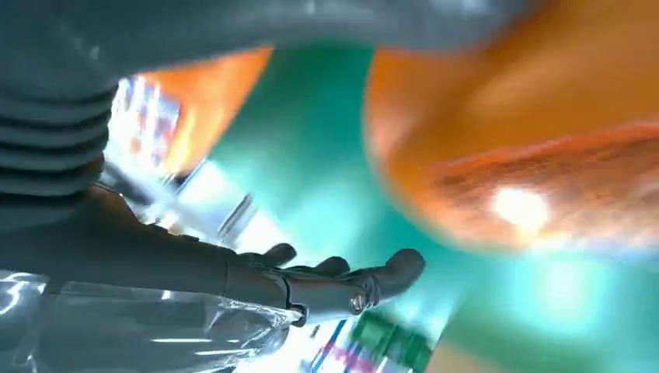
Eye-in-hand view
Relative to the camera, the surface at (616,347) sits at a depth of 23.2cm.
